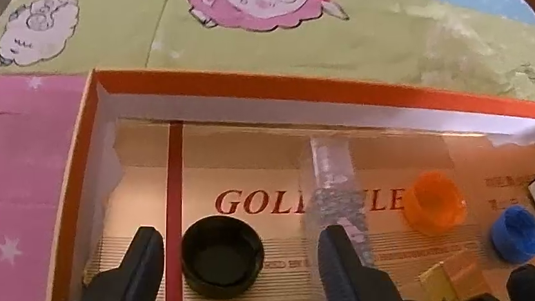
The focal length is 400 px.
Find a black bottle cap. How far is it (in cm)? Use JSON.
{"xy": [220, 254], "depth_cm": 13.8}
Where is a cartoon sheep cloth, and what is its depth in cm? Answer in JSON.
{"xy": [38, 30], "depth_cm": 21.8}
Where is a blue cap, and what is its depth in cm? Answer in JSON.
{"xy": [517, 236], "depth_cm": 15.8}
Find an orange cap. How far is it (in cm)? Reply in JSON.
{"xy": [435, 205], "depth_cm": 17.0}
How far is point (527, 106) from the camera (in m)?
0.198
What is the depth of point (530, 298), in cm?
11.9
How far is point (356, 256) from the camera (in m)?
0.099
